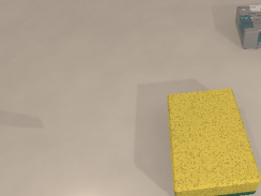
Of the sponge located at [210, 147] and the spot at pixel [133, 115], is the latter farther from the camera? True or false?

true

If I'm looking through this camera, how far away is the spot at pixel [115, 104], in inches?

11.1 in.

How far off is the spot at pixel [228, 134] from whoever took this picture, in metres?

The depth is 0.187 m.

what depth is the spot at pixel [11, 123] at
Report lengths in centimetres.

The depth is 29.8 cm.

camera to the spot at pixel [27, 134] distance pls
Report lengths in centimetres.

Looks like 28.0 cm.

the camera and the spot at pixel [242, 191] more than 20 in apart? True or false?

false

